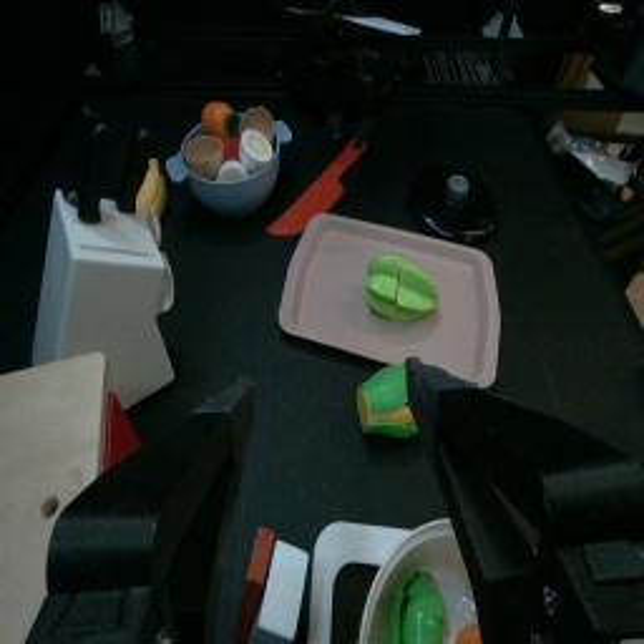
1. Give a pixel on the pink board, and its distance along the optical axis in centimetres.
(479,315), 46 cm
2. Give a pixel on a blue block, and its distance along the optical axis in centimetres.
I can't spot any blue block.
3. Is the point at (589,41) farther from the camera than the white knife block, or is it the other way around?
The point at (589,41).
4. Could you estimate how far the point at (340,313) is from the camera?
45 cm.
